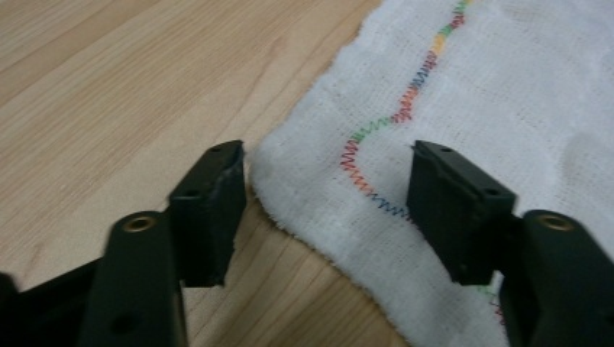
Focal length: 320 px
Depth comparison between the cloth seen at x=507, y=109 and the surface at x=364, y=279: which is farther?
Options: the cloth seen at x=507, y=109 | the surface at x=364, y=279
the cloth seen at x=507, y=109
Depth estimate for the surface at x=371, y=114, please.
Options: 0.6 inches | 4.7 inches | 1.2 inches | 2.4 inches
4.7 inches
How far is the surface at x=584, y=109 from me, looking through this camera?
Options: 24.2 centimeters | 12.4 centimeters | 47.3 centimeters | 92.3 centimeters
12.4 centimeters
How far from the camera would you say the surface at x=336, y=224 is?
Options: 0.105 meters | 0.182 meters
0.105 meters
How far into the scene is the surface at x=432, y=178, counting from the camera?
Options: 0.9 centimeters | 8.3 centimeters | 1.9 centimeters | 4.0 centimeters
8.3 centimeters
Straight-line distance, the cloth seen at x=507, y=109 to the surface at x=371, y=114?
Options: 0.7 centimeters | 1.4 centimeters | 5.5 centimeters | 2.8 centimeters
5.5 centimeters
